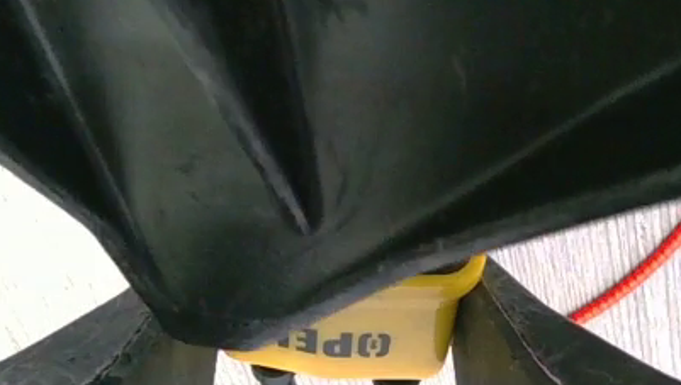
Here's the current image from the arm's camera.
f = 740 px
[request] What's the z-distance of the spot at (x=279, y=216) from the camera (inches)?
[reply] 2.8 in
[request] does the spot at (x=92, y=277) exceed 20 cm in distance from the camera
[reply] yes
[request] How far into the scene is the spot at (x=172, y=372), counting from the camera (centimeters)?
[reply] 10.1 cm
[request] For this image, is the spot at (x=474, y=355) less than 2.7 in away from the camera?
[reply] no
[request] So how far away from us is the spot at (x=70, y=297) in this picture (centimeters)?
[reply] 28.7 cm
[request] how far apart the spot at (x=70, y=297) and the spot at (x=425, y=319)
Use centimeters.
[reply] 20.4 cm
